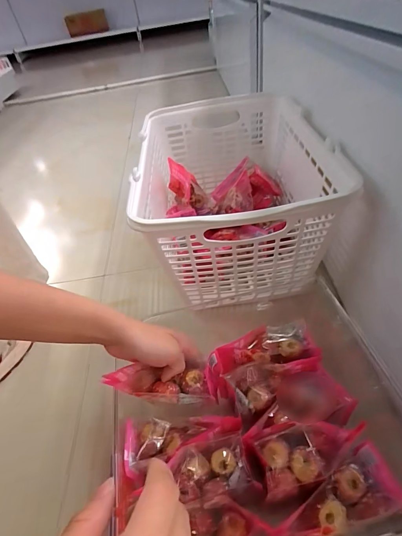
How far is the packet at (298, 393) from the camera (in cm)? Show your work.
Edges: (236, 410), (356, 402)
Real size ≈ 14.8 cm
Size in the image = sqrt((356 - 236)^2 + (410 - 402)^2) = 120 px
Focal length ≈ 300 px
Distance from the camera = focal length * real size / size in the image = 300 * 14.8 / 120 = 37.0 cm
